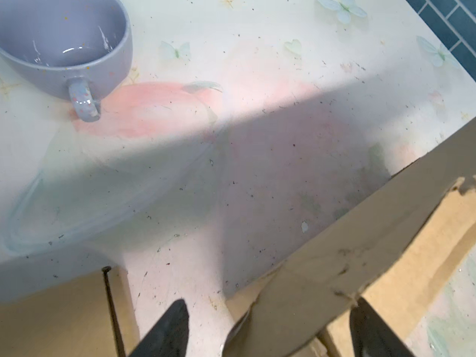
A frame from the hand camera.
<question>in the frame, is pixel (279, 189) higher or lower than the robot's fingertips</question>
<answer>higher</answer>
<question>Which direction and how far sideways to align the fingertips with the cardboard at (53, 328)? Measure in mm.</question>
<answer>147 mm to the left</answer>
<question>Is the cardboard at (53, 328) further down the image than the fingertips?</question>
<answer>yes</answer>
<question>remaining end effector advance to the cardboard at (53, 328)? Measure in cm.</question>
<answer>5.0 cm</answer>
